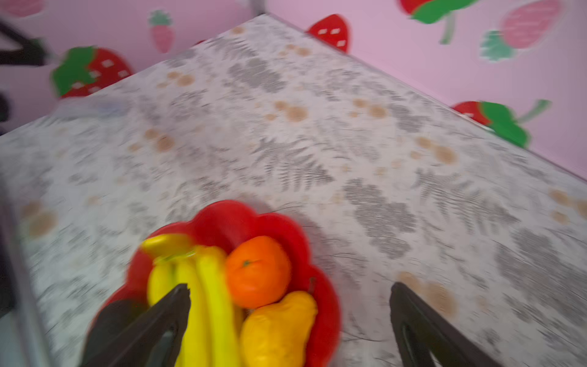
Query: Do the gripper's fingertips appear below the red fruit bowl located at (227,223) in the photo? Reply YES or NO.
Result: YES.
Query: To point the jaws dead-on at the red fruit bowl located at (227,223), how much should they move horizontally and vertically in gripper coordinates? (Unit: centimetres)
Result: The gripper should go 8.2 cm left and 9.0 cm down.
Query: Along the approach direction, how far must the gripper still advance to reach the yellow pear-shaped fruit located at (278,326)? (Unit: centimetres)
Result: 5.3 cm forward.
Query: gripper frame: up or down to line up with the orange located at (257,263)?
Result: To aim directly at the orange located at (257,263), the end effector must shift, in its own frame, down.
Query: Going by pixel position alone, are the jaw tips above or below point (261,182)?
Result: The jaw tips appear below point (261,182) in the 2D image.
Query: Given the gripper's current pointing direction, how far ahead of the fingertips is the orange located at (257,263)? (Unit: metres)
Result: 0.097 m ahead.
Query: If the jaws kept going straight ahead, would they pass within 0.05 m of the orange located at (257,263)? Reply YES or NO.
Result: NO
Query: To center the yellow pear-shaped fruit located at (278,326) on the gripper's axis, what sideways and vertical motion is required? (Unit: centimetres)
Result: Shift 0.9 cm left and 11.8 cm down.
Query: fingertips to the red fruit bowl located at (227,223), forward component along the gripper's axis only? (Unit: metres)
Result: 0.162 m forward.
